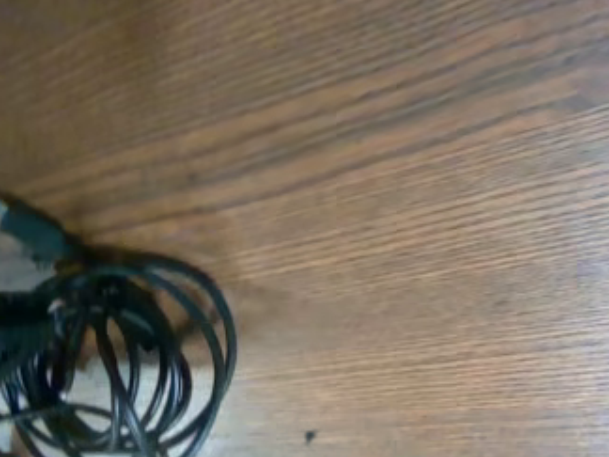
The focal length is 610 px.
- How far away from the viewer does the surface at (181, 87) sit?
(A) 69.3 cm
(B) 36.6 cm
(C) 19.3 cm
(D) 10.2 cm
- C
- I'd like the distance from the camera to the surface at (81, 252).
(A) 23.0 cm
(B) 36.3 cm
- A
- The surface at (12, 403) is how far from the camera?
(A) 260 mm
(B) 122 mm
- A
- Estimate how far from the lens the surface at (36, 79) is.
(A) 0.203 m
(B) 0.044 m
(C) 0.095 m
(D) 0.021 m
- A
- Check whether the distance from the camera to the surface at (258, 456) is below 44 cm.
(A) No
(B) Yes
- B
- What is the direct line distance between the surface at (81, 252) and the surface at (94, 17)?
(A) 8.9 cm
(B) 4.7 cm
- A
